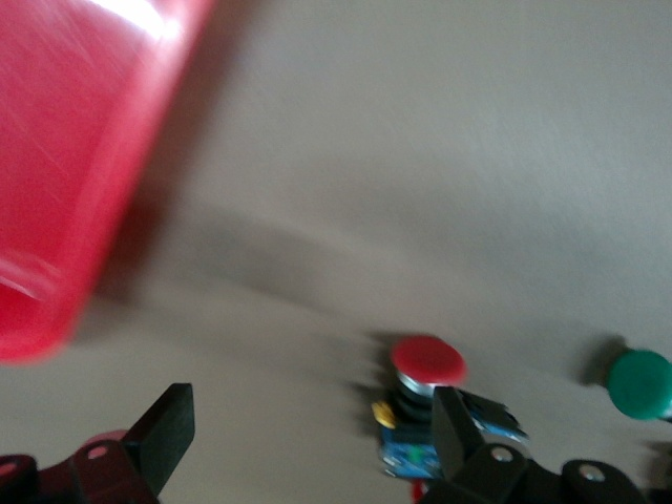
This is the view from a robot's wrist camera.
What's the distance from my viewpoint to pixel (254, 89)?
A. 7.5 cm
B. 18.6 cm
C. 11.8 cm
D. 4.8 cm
B
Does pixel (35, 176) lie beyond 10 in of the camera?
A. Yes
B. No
B
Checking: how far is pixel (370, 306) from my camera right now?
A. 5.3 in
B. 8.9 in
B
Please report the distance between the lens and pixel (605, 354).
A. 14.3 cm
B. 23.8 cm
B
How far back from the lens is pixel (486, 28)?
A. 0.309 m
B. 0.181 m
B
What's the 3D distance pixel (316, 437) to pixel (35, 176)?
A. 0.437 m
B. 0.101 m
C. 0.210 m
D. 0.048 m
C
